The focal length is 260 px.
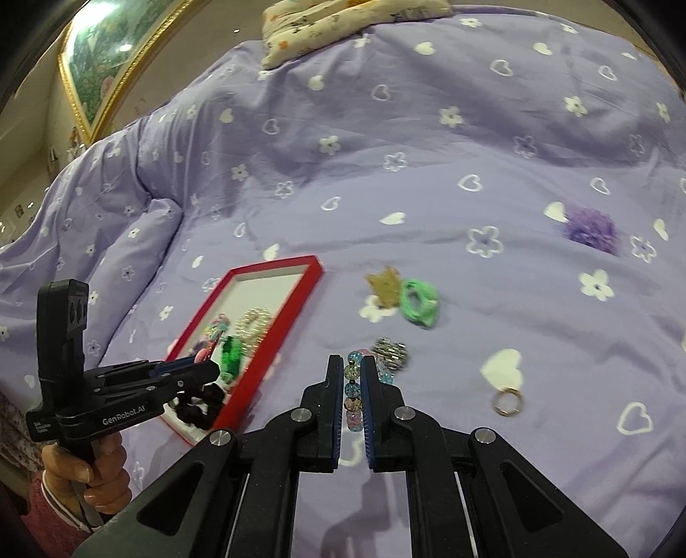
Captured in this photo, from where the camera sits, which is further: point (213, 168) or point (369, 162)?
point (213, 168)

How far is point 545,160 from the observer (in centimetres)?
30.7

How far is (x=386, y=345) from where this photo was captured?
0.816 ft

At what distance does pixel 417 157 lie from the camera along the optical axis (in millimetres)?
419

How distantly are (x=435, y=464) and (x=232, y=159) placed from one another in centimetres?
68.0

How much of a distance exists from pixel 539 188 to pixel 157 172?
103.4 centimetres

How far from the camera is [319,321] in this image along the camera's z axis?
307mm

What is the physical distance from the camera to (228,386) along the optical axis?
0.894 ft

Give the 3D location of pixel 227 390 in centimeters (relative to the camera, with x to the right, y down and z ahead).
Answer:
(-14.2, 11.1, 27.1)

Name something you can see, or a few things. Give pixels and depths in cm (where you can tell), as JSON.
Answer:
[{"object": "pillow", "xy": [343, 25]}, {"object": "pastel beaded bracelet", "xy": [354, 392]}, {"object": "purple scrunchie", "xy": [591, 230]}, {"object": "small gold ring", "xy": [507, 402]}, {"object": "black scrunchie", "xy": [199, 406], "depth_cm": 25.9}, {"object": "tray", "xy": [295, 308], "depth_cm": 32.0}]

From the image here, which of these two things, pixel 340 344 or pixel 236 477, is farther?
pixel 340 344

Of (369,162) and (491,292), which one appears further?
(369,162)

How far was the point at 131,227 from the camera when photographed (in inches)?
24.95

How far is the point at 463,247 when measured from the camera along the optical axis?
0.29 metres

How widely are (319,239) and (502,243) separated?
276 millimetres

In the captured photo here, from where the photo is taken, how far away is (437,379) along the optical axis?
205mm

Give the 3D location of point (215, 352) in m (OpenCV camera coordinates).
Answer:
(-0.197, 0.085, 0.349)

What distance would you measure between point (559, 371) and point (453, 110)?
0.44 metres
